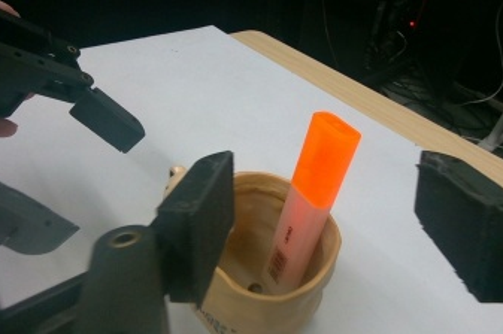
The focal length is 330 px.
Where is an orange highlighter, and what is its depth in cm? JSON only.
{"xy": [314, 193], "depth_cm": 15.0}
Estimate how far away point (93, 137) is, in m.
0.300
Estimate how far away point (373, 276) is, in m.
0.227
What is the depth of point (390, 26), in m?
1.644
